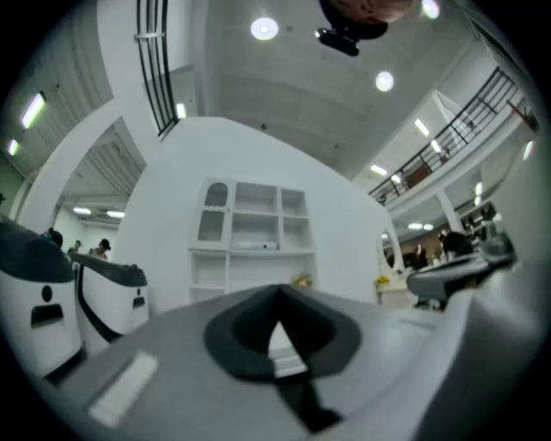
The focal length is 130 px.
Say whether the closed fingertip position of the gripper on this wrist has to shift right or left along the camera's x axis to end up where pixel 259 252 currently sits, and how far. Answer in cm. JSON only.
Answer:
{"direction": "left", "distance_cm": 13.6}

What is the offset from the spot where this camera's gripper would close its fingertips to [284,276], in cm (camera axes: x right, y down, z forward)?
(6.0, 45.8, 100.8)

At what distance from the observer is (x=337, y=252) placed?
4.545ft

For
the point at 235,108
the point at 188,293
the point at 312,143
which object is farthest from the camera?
the point at 312,143

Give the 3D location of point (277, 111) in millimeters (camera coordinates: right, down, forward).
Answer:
(24, -3988, 3904)

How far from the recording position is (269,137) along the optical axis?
1989 mm

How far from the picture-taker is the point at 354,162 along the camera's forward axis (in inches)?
200.96

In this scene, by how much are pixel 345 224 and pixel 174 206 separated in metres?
2.018

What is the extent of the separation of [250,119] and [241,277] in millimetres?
5260

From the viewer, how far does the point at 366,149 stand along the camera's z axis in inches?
172.58

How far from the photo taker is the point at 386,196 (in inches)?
198.81

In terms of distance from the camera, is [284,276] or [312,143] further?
[312,143]

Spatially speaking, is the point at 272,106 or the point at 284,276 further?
the point at 272,106

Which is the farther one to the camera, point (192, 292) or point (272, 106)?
point (272, 106)

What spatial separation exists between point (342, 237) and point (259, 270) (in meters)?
1.069

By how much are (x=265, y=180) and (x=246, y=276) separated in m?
1.096

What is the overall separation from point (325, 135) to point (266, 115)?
2.617 meters

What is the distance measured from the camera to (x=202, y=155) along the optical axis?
1.455 metres

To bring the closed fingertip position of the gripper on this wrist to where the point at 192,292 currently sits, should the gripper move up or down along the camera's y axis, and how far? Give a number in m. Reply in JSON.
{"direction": "down", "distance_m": 0.460}

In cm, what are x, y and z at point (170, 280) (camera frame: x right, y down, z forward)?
(-89.4, 50.1, 84.5)

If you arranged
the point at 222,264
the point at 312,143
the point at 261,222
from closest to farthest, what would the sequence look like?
1. the point at 222,264
2. the point at 261,222
3. the point at 312,143

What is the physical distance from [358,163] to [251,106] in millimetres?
4899

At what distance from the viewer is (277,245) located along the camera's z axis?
104.1 centimetres

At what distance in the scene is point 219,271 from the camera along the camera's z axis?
0.994m

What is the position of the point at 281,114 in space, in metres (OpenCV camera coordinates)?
(0.151, -3.952, 4.003)

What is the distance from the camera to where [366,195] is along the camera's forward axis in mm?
2070

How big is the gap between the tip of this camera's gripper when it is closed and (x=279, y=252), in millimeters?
881
